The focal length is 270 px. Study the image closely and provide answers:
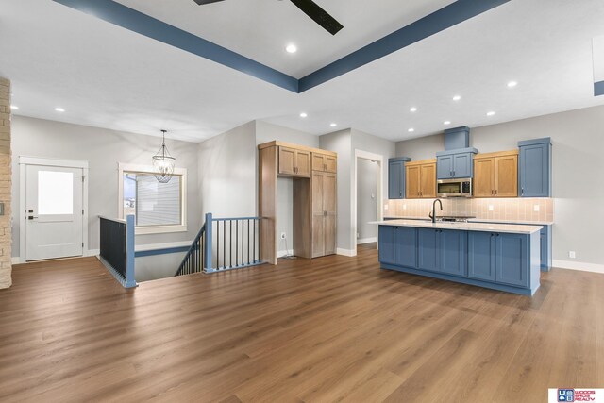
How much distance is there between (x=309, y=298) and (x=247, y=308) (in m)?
0.79

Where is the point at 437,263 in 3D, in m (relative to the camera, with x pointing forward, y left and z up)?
(4.34, -2.18, -1.00)

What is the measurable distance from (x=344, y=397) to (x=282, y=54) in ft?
12.3

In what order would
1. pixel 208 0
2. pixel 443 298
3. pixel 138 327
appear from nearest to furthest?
1. pixel 208 0
2. pixel 138 327
3. pixel 443 298

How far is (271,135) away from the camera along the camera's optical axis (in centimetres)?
605

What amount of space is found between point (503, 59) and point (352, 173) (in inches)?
137

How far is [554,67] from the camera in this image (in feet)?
11.7

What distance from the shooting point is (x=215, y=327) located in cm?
270

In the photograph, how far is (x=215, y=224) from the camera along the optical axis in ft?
24.3

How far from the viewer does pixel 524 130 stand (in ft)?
18.8

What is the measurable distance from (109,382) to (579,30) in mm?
5267

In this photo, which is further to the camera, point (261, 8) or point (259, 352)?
point (261, 8)

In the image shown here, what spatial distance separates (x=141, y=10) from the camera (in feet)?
9.08

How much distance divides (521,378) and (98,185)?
25.7 feet

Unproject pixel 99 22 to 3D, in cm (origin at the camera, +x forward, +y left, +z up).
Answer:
(261, 196, 174)

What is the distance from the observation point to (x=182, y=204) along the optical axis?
7.65 meters

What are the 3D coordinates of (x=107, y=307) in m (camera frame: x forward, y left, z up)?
(3.19, 2.31, -1.25)

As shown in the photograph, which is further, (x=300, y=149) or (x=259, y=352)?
(x=300, y=149)

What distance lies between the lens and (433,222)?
4703 millimetres

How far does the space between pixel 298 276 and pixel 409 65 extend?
3.51 metres

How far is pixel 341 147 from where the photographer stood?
21.6 feet

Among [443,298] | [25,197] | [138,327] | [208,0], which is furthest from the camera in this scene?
[25,197]

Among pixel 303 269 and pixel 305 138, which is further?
pixel 305 138
